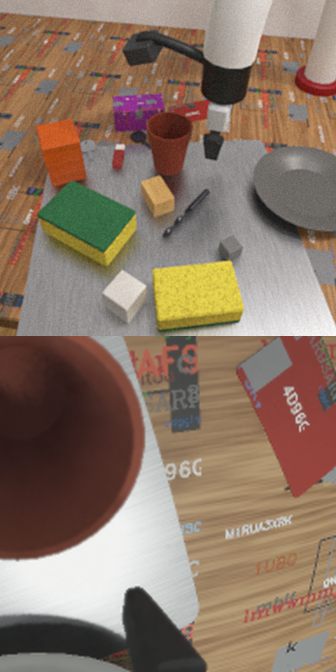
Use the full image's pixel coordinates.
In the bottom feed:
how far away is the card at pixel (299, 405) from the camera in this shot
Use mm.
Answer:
Around 212 mm.
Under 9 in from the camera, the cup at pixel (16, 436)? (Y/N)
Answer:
Y
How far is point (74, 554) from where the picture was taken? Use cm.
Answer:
It's roughly 20.6 cm from the lens.
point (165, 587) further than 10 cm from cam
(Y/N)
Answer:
Y
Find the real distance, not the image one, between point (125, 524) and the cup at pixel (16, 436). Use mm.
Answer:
roughly 70 mm
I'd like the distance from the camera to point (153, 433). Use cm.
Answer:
Estimated at 19.2 cm.
